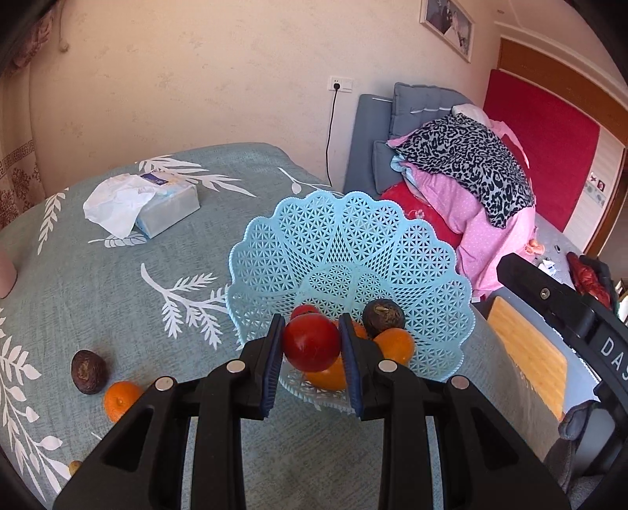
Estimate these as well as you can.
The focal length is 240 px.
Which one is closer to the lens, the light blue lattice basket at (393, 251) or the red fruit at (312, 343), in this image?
The red fruit
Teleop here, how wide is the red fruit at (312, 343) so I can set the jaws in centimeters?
~2.8 cm
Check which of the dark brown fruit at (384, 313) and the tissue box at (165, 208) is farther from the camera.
The tissue box
